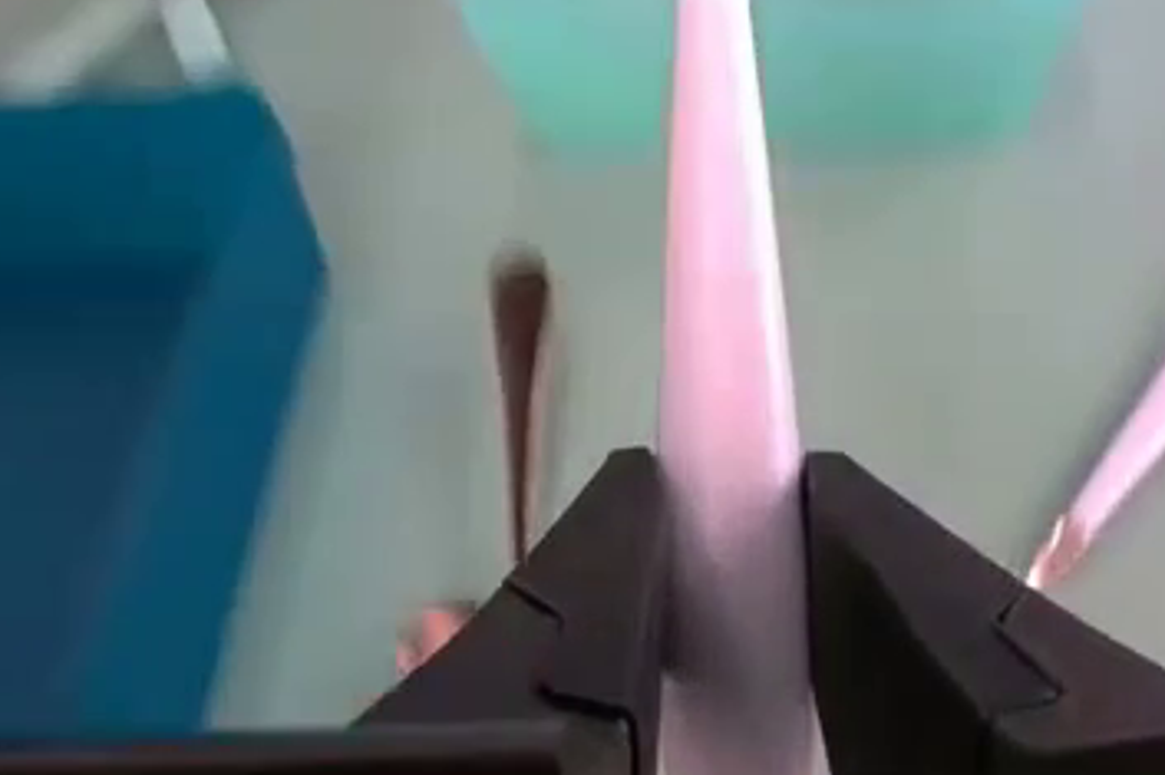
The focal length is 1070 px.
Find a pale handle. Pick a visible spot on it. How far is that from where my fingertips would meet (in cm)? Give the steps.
Where the fingertips would meet: at (764, 523), depth ≈ 10.9 cm
Pale handle: at (737, 713), depth ≈ 9.6 cm
Forward = object depth − fingertip depth = 9.6 − 10.9 = -1.3 cm
Right of the fingertips ≈ -0.4 cm
Down from the fingertips ≈ 1.5 cm
Straight-line distance = √(forward² + right² + down²) = √((-1.3)² + (-0.4)² + 1.5²) = 2.0 cm
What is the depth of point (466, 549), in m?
0.299
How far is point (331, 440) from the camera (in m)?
0.324
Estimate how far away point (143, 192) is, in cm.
35.0
